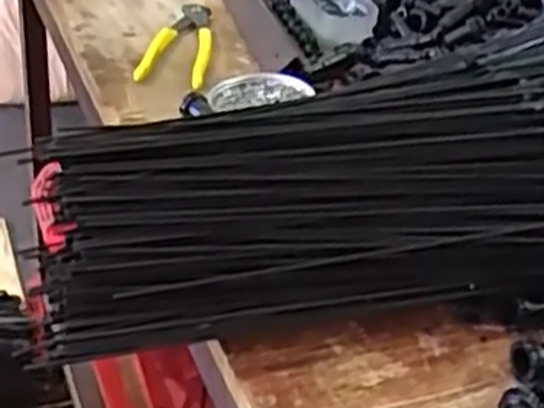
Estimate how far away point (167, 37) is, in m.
0.873
